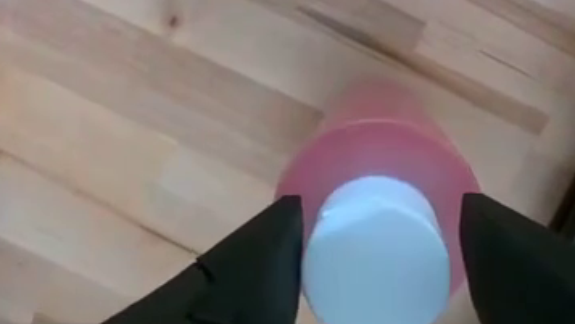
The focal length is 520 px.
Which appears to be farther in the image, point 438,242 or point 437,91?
point 437,91

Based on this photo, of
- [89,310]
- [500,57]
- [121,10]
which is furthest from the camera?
[89,310]

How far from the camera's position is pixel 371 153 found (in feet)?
0.381

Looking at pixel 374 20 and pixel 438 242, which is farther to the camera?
pixel 374 20

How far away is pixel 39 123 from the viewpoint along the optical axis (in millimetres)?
278

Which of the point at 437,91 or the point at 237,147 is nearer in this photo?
the point at 437,91

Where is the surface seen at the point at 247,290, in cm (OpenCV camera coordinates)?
(-0.5, 1.6, 6.8)

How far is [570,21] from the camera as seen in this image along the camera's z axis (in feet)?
0.730

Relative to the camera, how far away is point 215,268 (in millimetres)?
74

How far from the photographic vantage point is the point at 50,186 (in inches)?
11.22

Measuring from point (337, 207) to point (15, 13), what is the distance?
238mm

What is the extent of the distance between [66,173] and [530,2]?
9.56 inches

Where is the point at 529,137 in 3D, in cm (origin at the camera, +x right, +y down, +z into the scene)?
(11.4, -1.1, 23.7)

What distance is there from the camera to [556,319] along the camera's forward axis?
0.068m

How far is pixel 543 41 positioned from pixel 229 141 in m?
0.156

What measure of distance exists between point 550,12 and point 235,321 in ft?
0.727

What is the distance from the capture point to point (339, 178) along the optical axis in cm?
11.7

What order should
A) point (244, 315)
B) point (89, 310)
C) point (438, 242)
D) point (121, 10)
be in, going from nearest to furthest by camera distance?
point (244, 315) → point (438, 242) → point (121, 10) → point (89, 310)

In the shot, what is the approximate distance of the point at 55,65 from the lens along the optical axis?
0.885ft

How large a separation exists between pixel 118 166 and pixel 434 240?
0.216 metres

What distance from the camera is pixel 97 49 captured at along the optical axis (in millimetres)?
264

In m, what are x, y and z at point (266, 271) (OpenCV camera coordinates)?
(-0.003, 0.015, 0.075)

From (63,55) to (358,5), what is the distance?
0.147 meters
